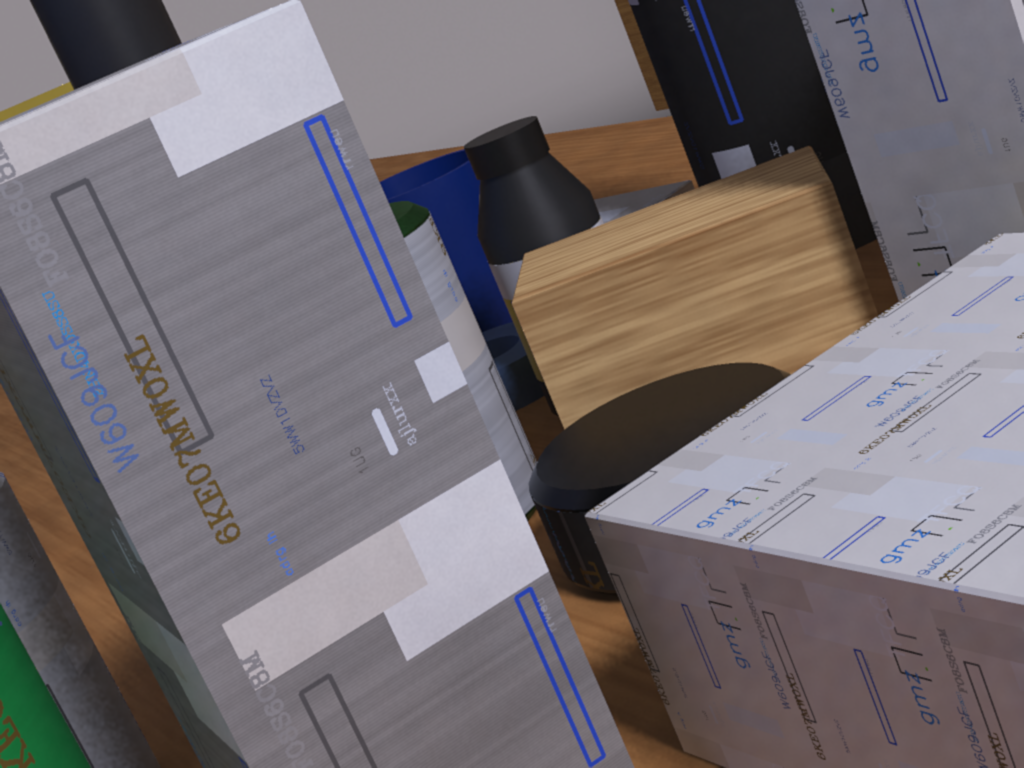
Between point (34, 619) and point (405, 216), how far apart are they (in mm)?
175

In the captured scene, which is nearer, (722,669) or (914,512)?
(914,512)

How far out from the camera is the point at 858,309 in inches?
20.53

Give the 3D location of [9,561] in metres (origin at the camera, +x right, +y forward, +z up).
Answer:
(-0.126, 0.402, -0.045)

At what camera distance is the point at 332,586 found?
0.997 feet

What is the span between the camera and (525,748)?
0.33 m

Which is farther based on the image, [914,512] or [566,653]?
[566,653]

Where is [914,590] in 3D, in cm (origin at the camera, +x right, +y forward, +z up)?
(6.7, 26.5, -3.4)

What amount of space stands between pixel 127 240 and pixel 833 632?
0.14 metres

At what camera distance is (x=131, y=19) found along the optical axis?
35.98 inches

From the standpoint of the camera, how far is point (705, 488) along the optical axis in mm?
332

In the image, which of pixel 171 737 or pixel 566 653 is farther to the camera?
pixel 171 737

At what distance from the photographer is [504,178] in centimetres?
59.2

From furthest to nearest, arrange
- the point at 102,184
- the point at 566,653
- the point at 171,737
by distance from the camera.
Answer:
the point at 171,737
the point at 566,653
the point at 102,184

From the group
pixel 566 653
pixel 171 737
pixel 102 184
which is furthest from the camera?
pixel 171 737

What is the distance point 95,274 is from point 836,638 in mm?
147

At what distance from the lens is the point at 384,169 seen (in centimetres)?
148.7

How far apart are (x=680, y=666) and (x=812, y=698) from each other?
0.141 feet

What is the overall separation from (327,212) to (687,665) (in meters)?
0.12

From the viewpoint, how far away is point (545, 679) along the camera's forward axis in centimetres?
32.7

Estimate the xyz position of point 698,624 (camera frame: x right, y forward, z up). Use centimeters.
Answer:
(3.8, 32.9, -5.0)

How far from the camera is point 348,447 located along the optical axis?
303 millimetres

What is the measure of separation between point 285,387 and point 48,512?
540 mm
